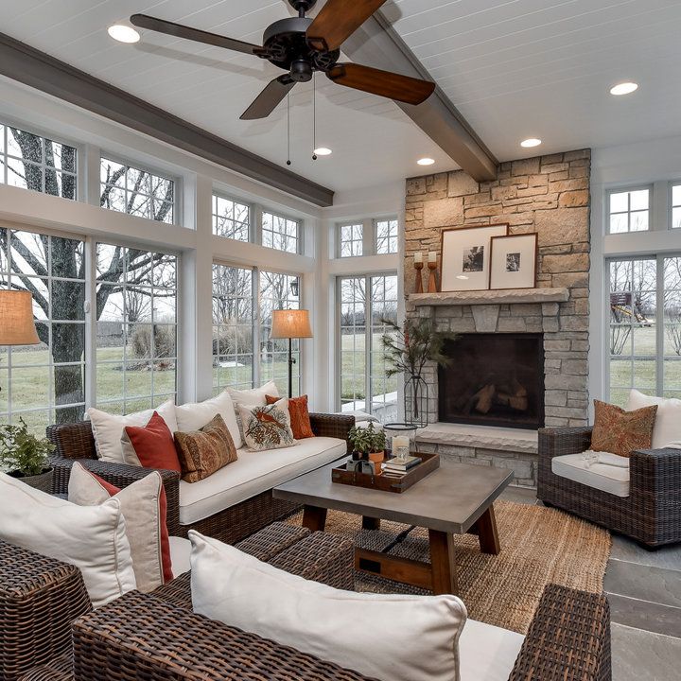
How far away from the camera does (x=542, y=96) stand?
352 centimetres

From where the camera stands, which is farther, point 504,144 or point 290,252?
point 290,252

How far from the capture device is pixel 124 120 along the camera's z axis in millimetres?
3490

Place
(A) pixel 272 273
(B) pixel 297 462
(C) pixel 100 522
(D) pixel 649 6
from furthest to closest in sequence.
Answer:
(A) pixel 272 273, (B) pixel 297 462, (D) pixel 649 6, (C) pixel 100 522

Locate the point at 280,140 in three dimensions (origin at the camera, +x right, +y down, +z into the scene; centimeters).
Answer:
(-49, -165, 428)

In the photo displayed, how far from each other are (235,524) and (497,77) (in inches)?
125

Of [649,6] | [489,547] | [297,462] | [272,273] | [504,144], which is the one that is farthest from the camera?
[272,273]

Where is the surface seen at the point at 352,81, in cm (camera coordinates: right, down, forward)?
(5, -113, 228)

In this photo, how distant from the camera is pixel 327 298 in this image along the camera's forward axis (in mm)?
6039

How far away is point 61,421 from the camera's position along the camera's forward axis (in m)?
3.55

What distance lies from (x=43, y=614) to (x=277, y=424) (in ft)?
9.18

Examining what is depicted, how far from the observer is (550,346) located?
4.73 m

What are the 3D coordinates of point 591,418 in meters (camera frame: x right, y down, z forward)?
(2.25, 0.70, 4.66)

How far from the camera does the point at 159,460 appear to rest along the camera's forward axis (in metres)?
2.88

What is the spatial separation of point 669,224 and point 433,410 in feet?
8.84

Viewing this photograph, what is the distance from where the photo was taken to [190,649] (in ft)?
2.97

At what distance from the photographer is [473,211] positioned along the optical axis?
5.09 meters

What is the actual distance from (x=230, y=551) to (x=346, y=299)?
5091mm

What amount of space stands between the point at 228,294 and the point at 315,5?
9.87 feet

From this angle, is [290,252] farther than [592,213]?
Yes

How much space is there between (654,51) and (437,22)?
1.31 m

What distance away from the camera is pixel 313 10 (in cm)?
240

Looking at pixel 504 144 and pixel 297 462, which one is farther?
pixel 504 144
